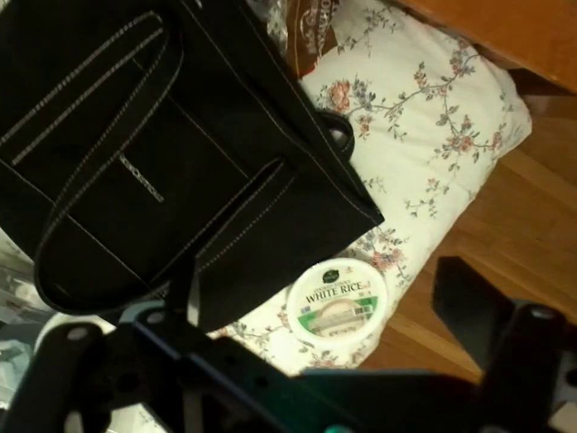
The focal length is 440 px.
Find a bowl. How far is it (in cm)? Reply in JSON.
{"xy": [338, 303], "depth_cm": 59.6}
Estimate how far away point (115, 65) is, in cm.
46.7
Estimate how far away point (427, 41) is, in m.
0.511
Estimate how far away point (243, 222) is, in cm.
52.5
